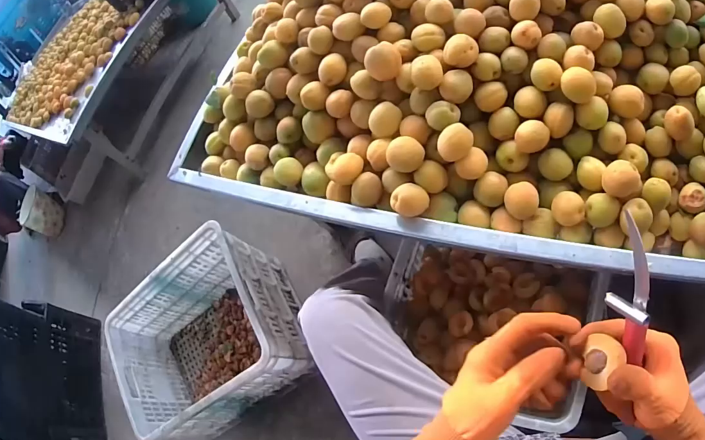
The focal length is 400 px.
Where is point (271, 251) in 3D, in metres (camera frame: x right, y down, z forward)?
(-0.228, 0.088, 1.075)

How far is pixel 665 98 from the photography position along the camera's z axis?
1.313 ft

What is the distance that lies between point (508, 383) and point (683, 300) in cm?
61.4

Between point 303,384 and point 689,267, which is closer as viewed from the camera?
point 689,267

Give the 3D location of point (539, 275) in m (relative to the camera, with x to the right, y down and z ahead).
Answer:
(0.322, 0.103, 0.630)

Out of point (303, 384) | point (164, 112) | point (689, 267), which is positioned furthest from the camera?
point (164, 112)

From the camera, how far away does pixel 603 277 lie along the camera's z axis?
0.524 meters

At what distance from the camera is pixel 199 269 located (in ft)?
3.074

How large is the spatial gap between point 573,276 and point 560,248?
10.42 inches

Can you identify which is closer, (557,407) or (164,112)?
(557,407)

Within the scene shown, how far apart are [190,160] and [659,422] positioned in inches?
32.23

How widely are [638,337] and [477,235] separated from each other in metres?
0.250

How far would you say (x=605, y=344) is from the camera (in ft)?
0.744

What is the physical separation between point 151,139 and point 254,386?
1.048 meters

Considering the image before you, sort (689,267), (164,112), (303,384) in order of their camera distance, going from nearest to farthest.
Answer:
(689,267) → (303,384) → (164,112)

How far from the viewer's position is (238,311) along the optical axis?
1.028 metres

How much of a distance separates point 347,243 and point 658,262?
0.704 m

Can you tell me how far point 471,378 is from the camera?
264 mm

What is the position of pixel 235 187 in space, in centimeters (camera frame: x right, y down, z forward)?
(-19.4, -4.8, 62.2)

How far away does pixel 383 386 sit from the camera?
469 millimetres

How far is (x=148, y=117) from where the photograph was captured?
1.407 metres

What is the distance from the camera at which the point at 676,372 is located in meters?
0.208
